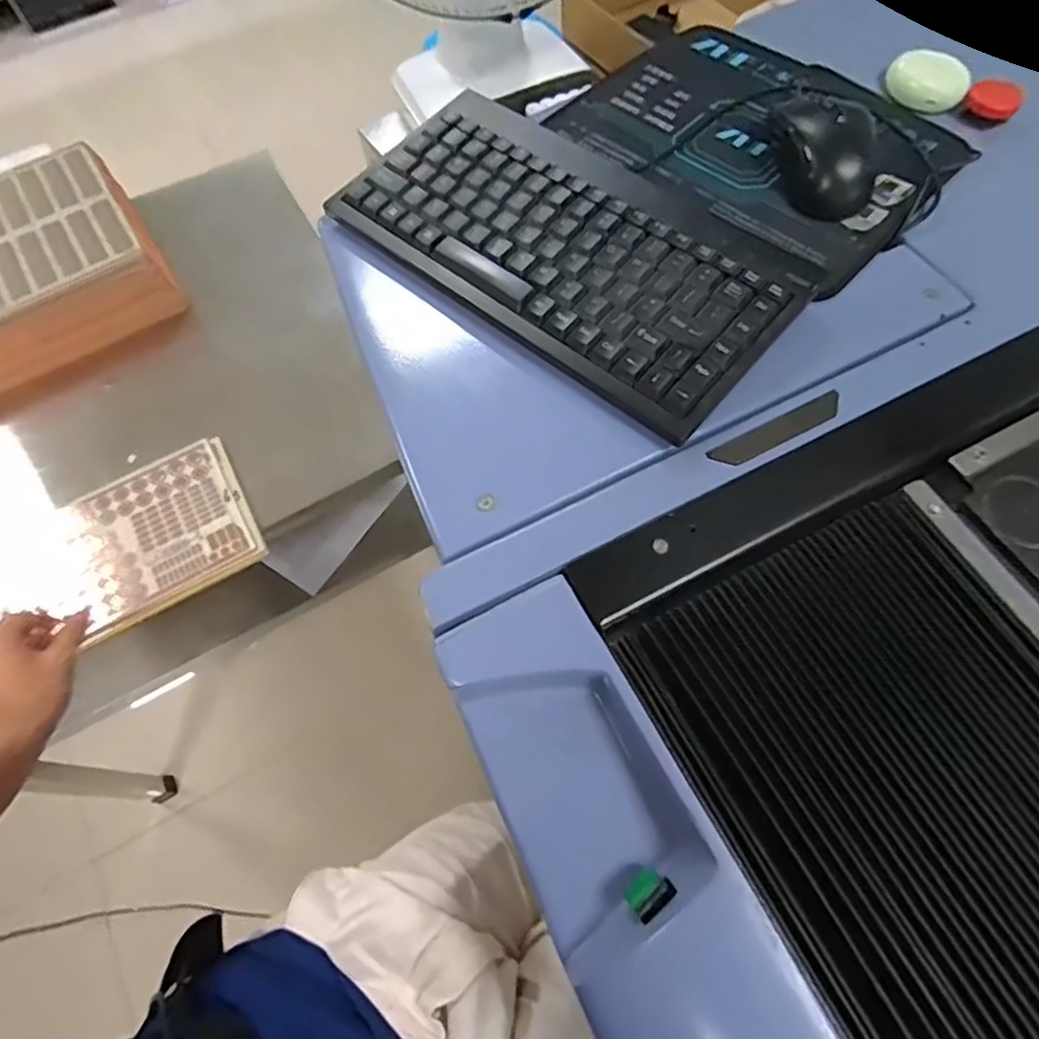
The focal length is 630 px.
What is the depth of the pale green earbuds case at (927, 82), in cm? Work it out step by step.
Opposite edges: (883, 82), (972, 82)
True size: about 7.1 cm
Apparent size = 972 - 883 = 89 px
Distance from the camera = focal length * true size / apparent size = 630 * 7.1 / 89 = 50.3 cm
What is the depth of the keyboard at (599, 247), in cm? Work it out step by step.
Opposite edges: (407, 135), (751, 365)
True size: about 26.2 cm
Apparent size = sqrt((751 - 407)^2 + (365 - 135)^2) = 414 px
Distance from the camera = focal length * true size / apparent size = 630 * 26.2 / 414 = 39.9 cm
